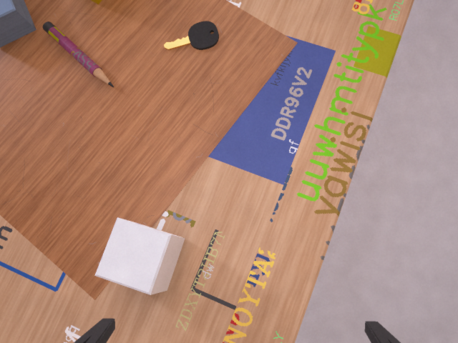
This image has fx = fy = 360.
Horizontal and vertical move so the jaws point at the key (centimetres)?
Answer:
Left 4.3 centimetres and up 16.1 centimetres
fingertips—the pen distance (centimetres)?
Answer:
29.8 centimetres
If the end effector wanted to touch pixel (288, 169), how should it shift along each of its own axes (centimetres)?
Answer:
Right 3.8 centimetres, up 4.3 centimetres and forward 16.2 centimetres
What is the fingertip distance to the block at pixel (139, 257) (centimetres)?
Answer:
12.6 centimetres
